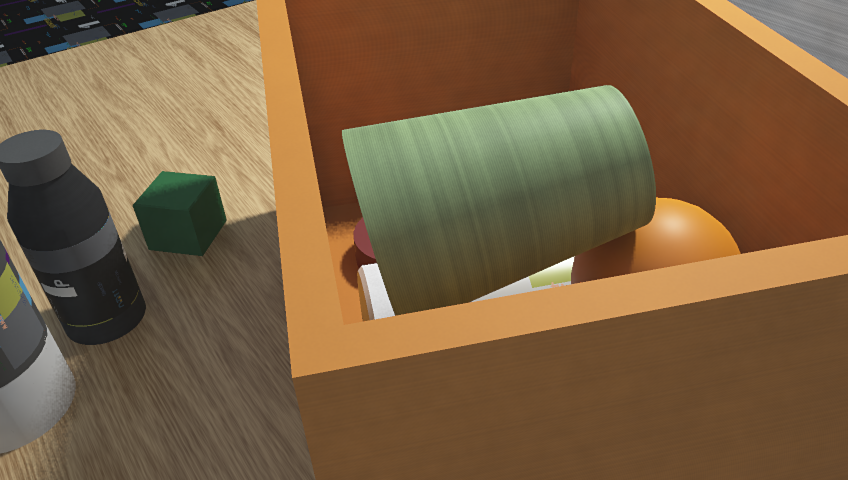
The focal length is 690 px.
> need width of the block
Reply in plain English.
About 5.8 cm, judging by the image.
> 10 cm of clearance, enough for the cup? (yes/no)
yes
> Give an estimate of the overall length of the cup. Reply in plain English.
Around 8.9 cm, longest side.
